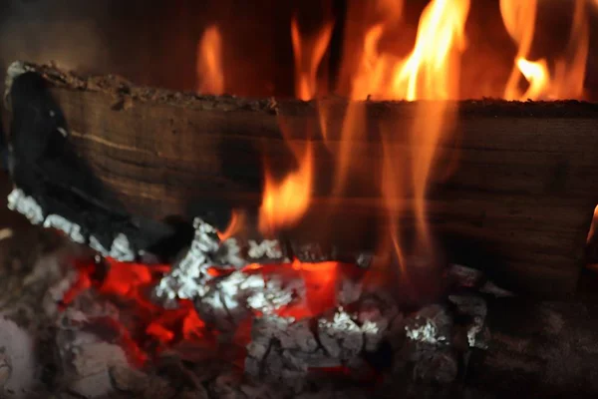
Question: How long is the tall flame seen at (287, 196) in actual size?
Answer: 5.2 centimetres

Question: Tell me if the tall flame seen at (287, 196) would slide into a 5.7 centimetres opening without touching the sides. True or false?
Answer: true

